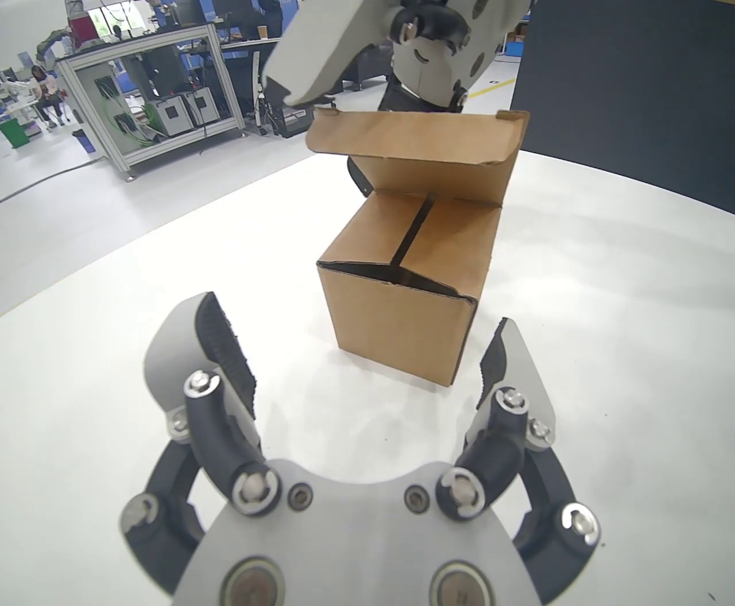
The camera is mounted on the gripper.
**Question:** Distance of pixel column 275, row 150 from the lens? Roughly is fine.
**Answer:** 2.47 m

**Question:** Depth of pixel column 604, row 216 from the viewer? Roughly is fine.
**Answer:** 0.28 m

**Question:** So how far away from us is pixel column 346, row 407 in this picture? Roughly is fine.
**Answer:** 0.17 m

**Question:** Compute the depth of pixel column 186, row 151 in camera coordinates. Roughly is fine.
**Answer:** 2.74 m

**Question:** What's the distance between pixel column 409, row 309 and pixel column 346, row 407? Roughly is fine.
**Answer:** 0.08 m

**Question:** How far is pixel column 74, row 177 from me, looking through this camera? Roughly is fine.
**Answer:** 2.69 m

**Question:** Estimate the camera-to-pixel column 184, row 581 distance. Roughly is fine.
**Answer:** 0.05 m

